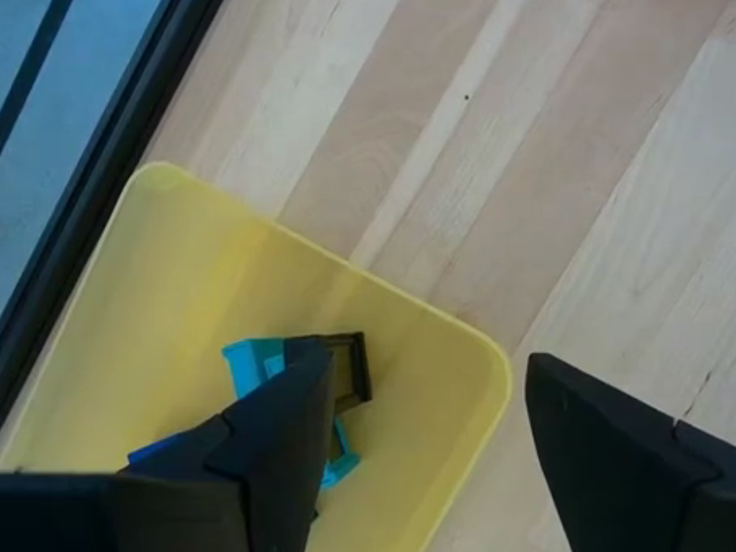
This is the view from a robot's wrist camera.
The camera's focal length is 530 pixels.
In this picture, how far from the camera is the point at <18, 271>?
146.8 centimetres
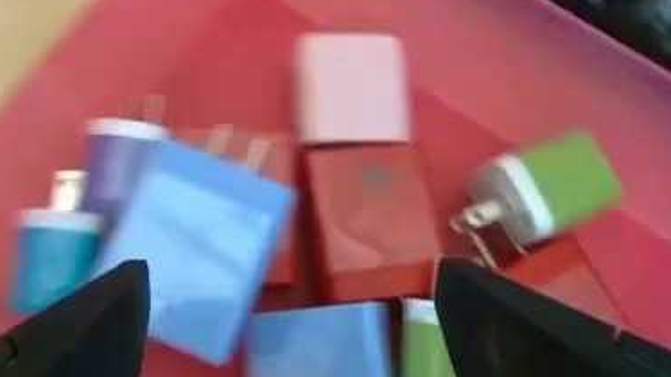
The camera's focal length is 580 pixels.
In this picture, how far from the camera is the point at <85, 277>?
18.1 centimetres
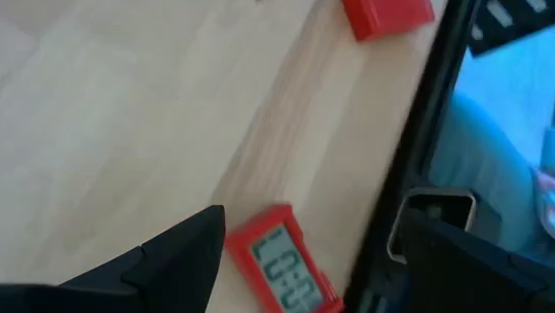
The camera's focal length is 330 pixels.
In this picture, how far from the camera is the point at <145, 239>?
14.6 centimetres
